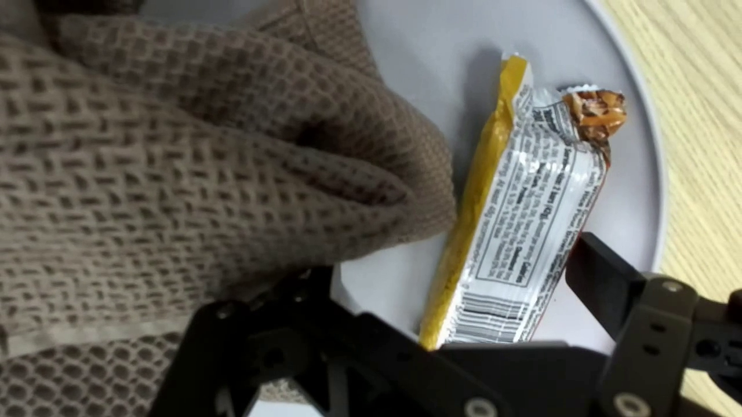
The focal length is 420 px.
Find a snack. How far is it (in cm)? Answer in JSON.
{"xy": [542, 157], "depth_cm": 13.2}
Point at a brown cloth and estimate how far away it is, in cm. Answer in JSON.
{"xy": [220, 160], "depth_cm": 10.4}
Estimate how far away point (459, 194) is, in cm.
16.4
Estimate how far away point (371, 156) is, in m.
0.131
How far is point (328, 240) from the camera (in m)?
0.120
